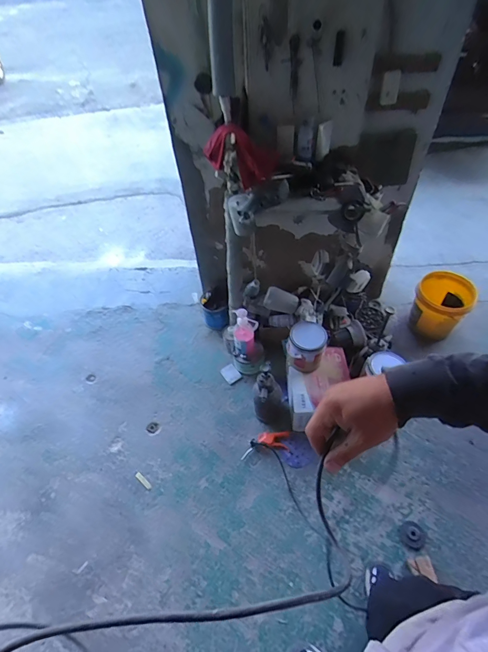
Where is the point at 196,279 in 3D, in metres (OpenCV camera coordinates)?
(-0.292, -0.282, 2.168)

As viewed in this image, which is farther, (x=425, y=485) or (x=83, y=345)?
(x=83, y=345)

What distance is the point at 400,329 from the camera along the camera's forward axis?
1.815m

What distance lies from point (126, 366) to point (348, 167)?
1377 mm

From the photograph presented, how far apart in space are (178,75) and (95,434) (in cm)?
148.7

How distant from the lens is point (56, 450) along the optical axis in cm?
156.0

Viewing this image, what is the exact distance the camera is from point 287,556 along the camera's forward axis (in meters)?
1.247

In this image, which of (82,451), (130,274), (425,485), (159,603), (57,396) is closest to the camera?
(159,603)

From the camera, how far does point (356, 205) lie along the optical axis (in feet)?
3.662

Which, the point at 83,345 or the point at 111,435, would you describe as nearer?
the point at 111,435

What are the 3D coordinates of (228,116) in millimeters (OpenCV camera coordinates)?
(-50, -673, 1138)

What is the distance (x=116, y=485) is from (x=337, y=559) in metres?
0.891

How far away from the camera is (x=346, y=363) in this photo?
152.7cm

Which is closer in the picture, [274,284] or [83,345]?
[274,284]

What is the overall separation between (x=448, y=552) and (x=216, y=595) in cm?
80.7

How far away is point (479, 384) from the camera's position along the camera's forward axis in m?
0.369

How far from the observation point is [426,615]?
38.0cm

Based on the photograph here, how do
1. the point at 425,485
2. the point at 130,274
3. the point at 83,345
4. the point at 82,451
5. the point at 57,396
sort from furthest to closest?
the point at 130,274, the point at 83,345, the point at 57,396, the point at 82,451, the point at 425,485

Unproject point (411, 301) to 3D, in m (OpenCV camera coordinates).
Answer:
(0.891, -0.130, 1.880)

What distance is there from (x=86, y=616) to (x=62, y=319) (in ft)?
4.786

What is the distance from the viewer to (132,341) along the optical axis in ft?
6.363

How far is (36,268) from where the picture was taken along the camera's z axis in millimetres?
2427

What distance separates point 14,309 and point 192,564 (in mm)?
1796
